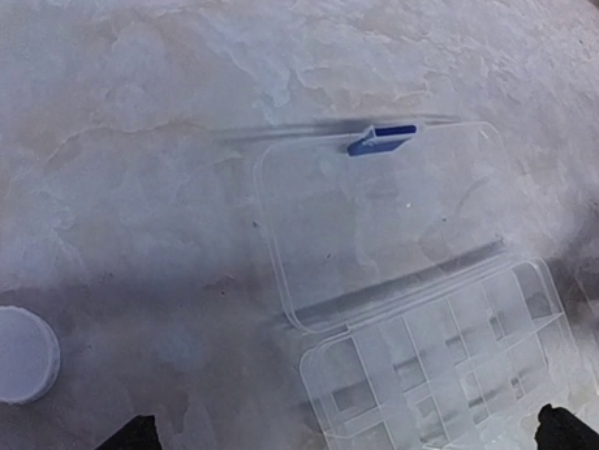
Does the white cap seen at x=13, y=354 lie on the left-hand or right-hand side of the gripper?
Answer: left
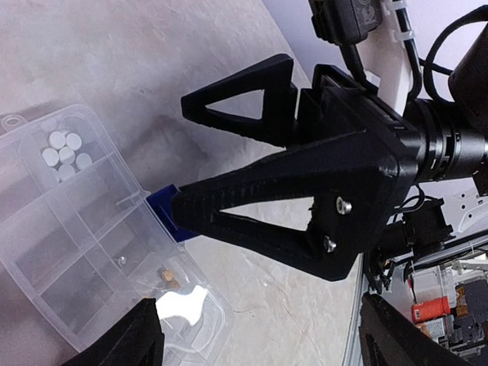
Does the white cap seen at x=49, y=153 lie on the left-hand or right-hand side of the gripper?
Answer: left
